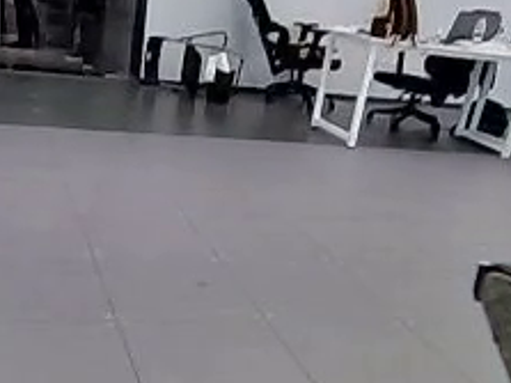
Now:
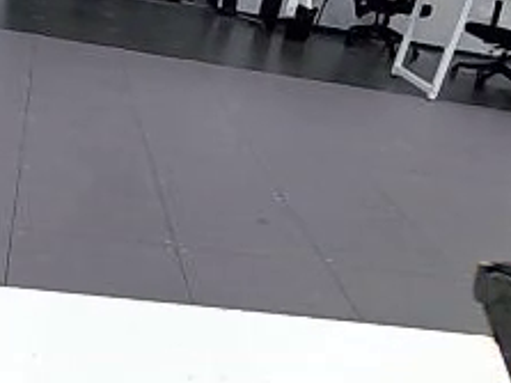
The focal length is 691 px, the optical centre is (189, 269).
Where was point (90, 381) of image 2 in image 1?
out of view
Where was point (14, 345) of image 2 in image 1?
out of view
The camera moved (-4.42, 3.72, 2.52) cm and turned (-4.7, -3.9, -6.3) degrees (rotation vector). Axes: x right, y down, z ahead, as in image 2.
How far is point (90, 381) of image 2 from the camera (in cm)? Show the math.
Match in image 1: out of view, so can't triangulate
Depth by eye: about 39.1 cm
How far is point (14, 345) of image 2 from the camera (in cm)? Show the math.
Match in image 1: out of view, so can't triangulate
Depth by eye: about 40.5 cm
